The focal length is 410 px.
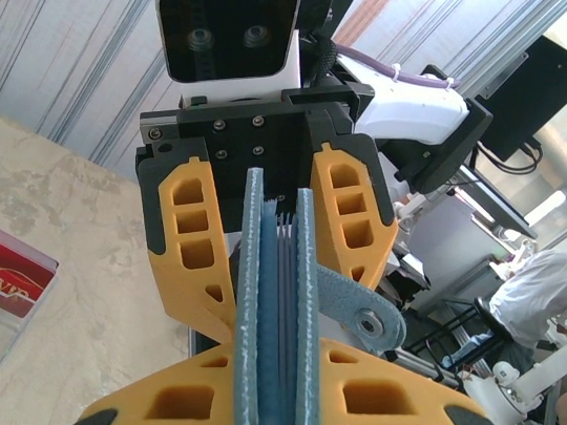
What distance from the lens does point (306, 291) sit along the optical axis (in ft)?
0.22

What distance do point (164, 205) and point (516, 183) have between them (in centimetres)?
338.6

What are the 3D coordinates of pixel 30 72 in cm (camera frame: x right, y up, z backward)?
(-40.1, 22.2, -63.2)

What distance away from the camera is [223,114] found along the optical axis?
16.6 cm

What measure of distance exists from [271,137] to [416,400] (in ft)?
0.42

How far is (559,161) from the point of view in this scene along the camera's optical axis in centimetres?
298.6

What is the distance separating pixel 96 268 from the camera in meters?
0.52

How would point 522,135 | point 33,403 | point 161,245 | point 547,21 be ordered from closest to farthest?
point 161,245 < point 33,403 < point 547,21 < point 522,135

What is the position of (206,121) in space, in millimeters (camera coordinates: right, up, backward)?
(-31, 36, -163)

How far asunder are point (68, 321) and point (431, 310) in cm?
337.9

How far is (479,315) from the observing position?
2726 millimetres

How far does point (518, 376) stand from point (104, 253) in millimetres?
979

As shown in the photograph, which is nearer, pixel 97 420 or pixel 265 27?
pixel 97 420

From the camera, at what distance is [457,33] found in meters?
0.74

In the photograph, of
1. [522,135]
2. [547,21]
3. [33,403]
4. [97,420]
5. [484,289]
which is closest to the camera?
[97,420]

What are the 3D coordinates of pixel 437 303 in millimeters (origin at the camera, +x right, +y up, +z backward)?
(1262, -750, -3390)

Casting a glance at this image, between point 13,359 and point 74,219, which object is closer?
point 13,359

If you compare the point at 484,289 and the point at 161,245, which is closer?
the point at 161,245

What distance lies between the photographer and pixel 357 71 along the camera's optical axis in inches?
13.29

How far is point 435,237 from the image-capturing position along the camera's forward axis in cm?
316.9

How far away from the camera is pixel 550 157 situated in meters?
2.95

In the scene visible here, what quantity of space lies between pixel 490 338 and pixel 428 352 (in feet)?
1.74

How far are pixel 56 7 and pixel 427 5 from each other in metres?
0.60
